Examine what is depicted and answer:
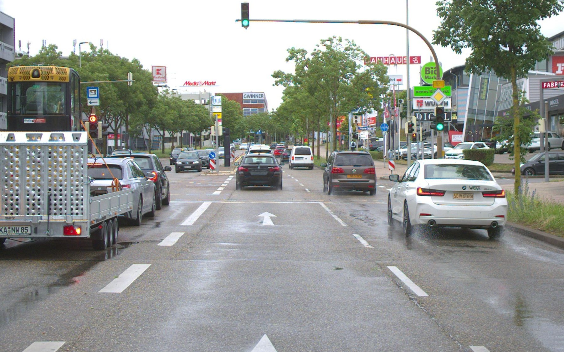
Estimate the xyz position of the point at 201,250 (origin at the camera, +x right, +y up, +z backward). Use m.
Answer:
(-1.27, -1.17, -16.89)

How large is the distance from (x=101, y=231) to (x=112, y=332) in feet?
19.4

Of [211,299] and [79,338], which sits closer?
[79,338]

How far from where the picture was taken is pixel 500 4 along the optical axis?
24.4m

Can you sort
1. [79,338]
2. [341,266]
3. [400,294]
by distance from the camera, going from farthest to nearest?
[341,266] > [400,294] > [79,338]

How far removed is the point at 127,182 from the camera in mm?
19574

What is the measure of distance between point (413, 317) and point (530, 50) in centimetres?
1626

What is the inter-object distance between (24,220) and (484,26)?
43.3 ft

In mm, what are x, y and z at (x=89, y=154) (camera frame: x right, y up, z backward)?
(-2650, 296, -14824)

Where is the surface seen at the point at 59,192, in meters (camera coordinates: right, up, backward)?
(-3.09, -0.22, -14.90)

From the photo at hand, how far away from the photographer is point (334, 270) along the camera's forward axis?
1436 centimetres

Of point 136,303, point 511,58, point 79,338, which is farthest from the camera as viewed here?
point 511,58

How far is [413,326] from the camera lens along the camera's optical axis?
9.69 m

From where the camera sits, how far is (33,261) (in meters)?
14.9

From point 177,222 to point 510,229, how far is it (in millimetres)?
7865

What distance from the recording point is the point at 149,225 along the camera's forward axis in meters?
22.5

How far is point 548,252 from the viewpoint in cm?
1723

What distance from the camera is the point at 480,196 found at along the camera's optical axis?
1854cm

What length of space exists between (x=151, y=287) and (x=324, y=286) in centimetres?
197

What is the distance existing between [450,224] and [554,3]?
914 centimetres

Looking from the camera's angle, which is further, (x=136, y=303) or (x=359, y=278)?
(x=359, y=278)

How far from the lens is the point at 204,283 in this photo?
1264 centimetres

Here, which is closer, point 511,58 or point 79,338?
point 79,338
